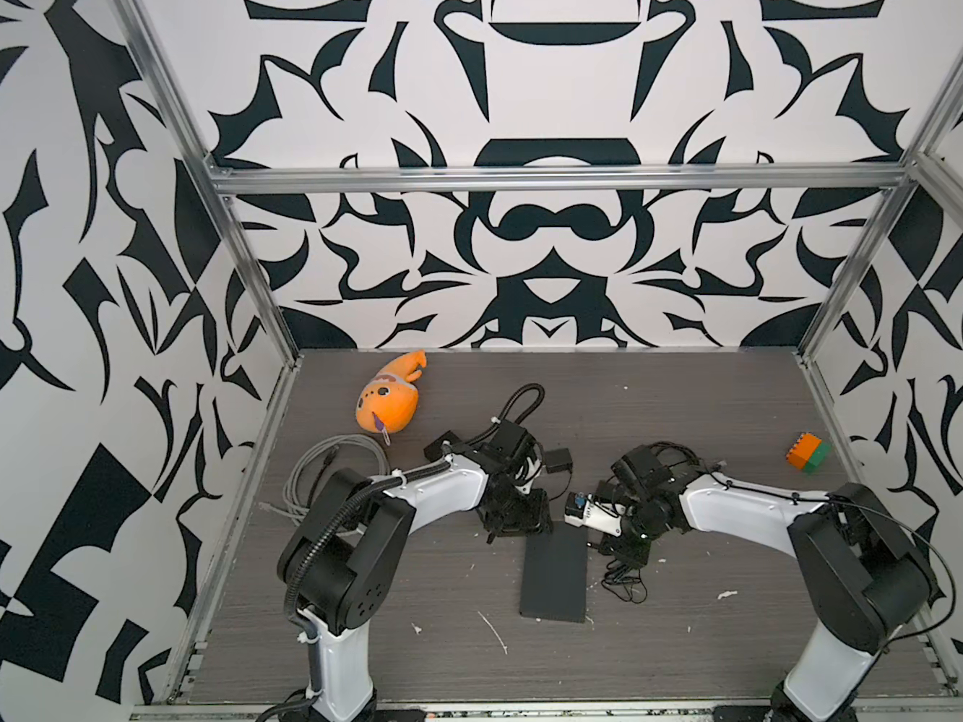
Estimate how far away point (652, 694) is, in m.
0.795
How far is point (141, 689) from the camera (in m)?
0.797
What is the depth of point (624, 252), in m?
1.102
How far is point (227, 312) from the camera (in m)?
1.051
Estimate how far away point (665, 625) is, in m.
0.859
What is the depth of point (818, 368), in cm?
127.6
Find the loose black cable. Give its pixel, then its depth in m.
(332, 450), 1.052 m
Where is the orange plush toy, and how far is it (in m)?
(387, 403), 1.037 m
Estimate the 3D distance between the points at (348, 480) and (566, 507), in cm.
40.2
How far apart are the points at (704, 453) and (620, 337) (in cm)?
35.8
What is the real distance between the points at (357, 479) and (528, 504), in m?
0.369
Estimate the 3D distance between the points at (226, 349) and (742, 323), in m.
1.086
